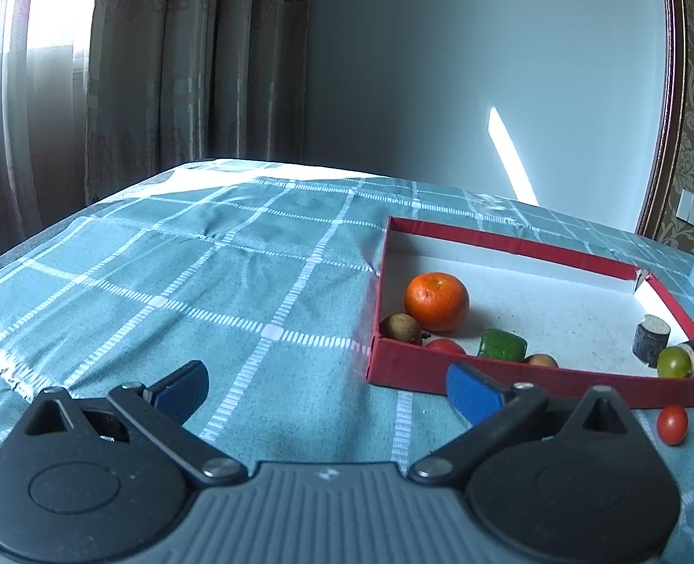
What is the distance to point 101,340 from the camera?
0.619 feet

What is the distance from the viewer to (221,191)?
0.466 m

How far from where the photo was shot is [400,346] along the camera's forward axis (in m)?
0.179

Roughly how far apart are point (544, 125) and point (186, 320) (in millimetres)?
1120

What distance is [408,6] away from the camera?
0.927 metres

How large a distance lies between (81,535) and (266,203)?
43.0 centimetres

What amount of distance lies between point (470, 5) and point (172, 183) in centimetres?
104.5

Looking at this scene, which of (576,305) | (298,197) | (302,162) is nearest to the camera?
(576,305)

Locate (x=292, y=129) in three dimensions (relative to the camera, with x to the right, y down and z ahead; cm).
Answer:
(-19.7, -55.9, 123.7)

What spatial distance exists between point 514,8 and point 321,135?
0.830m

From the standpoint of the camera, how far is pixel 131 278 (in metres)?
0.256

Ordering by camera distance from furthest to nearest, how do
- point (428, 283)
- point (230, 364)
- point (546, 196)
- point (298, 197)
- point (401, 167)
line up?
point (401, 167)
point (546, 196)
point (298, 197)
point (428, 283)
point (230, 364)

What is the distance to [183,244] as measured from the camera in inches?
12.31

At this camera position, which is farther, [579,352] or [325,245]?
[325,245]

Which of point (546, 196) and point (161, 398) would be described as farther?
point (546, 196)

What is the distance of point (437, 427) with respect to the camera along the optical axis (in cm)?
17.4

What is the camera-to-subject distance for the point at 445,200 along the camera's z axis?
1.769ft

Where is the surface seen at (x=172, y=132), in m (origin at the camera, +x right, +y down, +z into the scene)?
(-0.419, -0.362, 0.748)

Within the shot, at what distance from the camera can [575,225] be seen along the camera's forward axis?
55.2 cm

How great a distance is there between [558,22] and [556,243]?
0.878 m

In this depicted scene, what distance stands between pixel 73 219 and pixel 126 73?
522mm

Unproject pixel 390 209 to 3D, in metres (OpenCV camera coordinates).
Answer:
(0.057, -0.095, 0.464)

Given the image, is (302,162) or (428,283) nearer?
(428,283)
